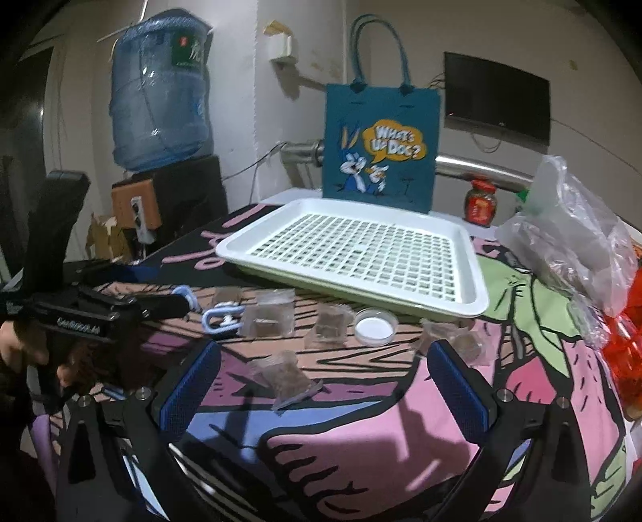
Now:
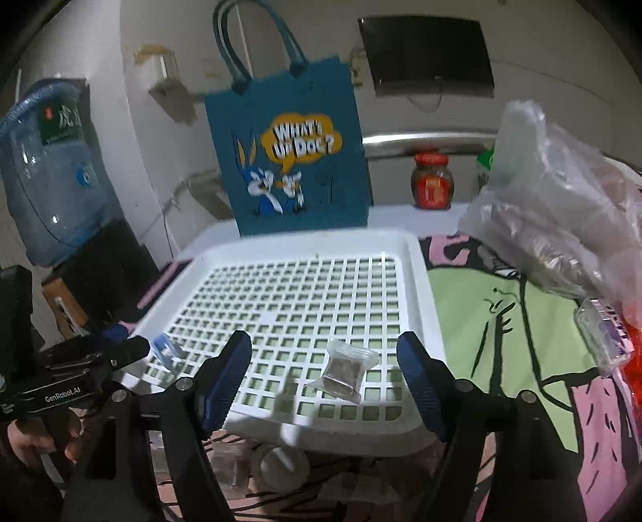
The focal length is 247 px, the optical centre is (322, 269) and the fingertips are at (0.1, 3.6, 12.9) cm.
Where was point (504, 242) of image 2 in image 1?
[524, 248]
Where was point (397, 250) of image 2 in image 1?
[451, 235]
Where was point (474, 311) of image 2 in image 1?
[498, 281]
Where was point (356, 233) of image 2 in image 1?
[424, 217]
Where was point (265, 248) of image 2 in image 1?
[353, 209]
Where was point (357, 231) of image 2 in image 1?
[424, 216]
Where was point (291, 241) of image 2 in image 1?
[374, 209]
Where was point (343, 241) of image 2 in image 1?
[414, 220]
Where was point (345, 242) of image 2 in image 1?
[415, 221]
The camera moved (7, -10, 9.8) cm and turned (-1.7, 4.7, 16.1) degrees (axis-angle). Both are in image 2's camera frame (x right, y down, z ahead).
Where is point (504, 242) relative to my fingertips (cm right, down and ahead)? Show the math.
Same point in image 1: (524, 248)
Lens distortion: too large to triangulate
Depth ≈ 24.4 cm
Right of the camera ≈ 22.6 cm
Down from the camera ≈ -3.3 cm
Offset = (right, down, depth) - fingertips = (22.6, -3.3, 24.4) - (0.1, 3.6, 12.9) = (22.5, -6.9, 11.5) cm
Would the fingertips close on that exact spot? no
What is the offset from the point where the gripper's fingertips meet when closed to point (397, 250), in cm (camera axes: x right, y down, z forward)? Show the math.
Same point in image 1: (451, 235)
Lens distortion: too large to triangulate
Depth ≈ 29.6 cm
Right of the camera ≈ 9.2 cm
Down from the camera ≈ -2.3 cm
Offset = (right, down, depth) - fingertips = (9.2, -2.3, 29.6) - (0.1, 3.6, 12.9) = (9.1, -5.9, 16.7) cm
Would the fingertips close on that exact spot? no
